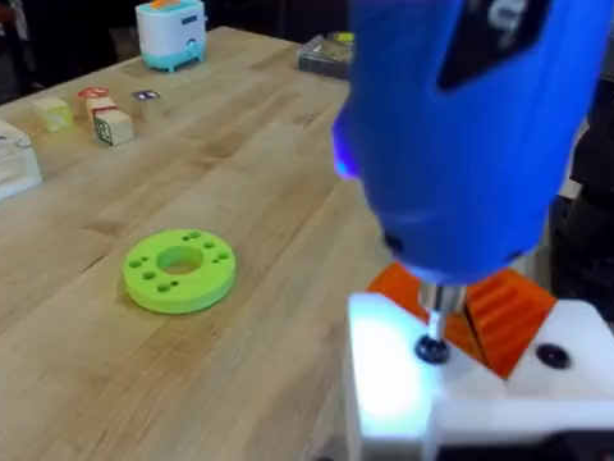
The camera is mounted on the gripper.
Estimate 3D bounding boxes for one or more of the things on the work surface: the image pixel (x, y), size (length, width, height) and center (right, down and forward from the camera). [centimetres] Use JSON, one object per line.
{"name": "green plastic ring", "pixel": [184, 270], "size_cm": [8.5, 8.0, 2.1], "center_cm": [-10.4, 3.7, 39.0]}

